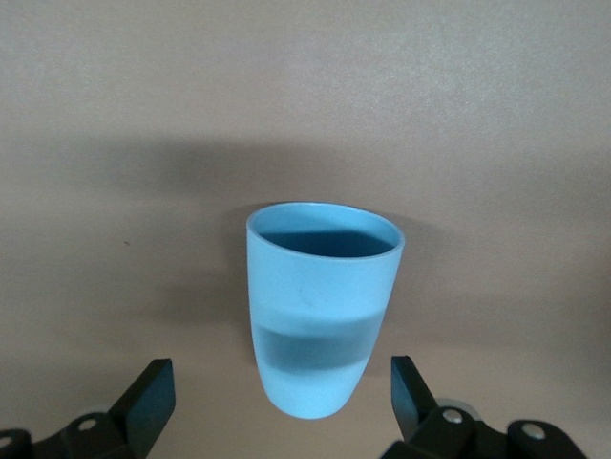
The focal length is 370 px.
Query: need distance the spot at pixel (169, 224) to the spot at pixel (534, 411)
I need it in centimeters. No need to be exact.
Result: 28 centimeters
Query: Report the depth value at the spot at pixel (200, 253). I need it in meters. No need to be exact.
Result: 0.24 meters
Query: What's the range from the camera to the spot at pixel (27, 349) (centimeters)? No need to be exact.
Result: 26 centimeters
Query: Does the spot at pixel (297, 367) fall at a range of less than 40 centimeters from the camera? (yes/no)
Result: yes
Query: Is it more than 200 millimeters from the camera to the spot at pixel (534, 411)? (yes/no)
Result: yes
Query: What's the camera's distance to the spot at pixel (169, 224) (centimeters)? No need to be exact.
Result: 23 centimeters
